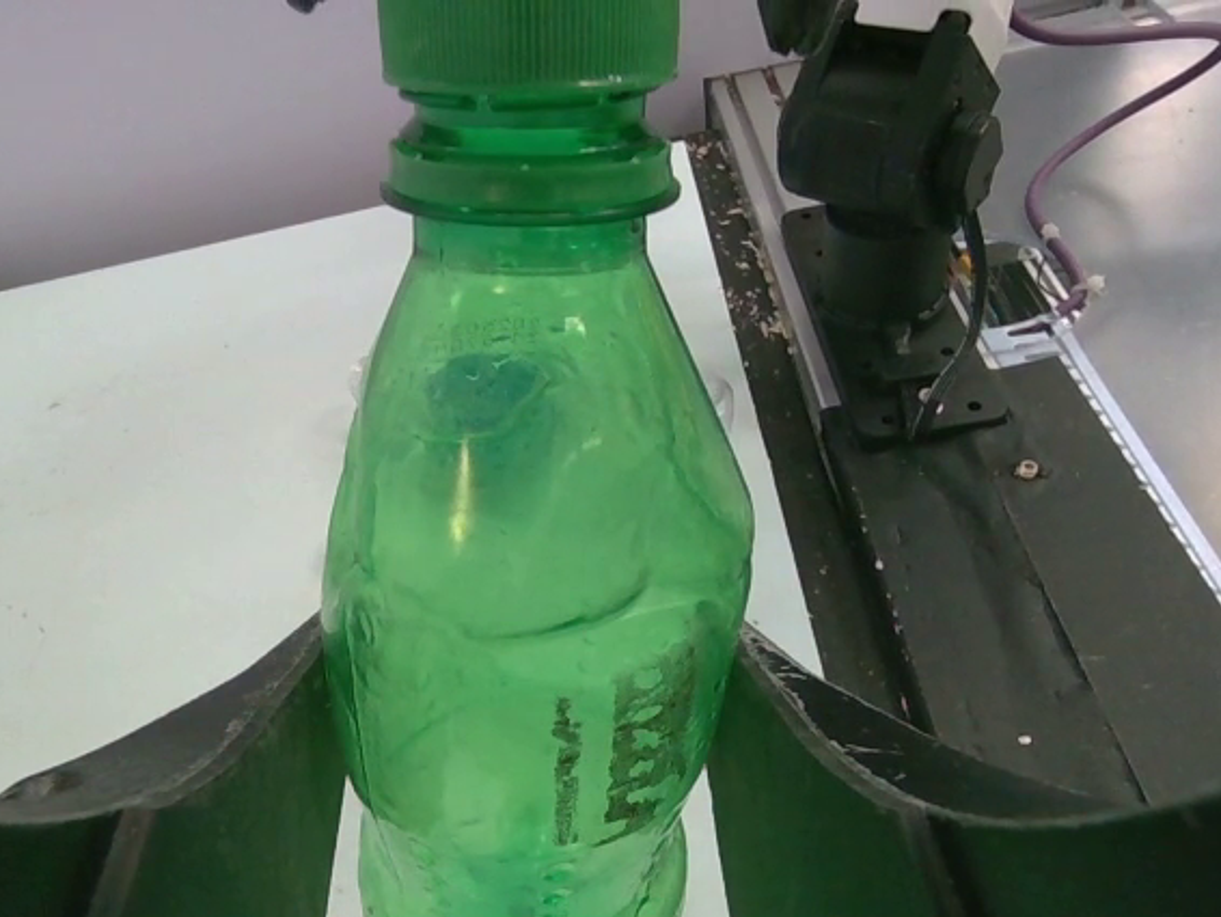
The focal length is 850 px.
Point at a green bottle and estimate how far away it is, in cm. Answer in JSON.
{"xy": [538, 572], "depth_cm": 9.7}
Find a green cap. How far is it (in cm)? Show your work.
Pixel: (479, 48)
Edge pixels: (382, 47), (676, 47)
Size in the image = 676 - 382 = 294 px
Actual size: about 3.0 cm
Distance from the camera = focal length * actual size / size in the image = 850 * 3.0 / 294 = 8.7 cm
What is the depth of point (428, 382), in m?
0.094
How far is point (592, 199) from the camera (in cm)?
8.7
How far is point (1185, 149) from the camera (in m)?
0.495
